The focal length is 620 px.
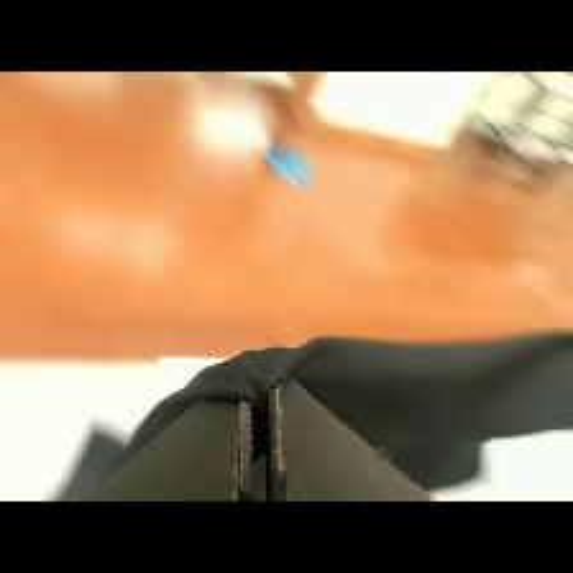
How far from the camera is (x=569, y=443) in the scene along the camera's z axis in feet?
3.304

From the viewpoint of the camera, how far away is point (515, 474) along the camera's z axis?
0.910 metres

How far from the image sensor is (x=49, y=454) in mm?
669
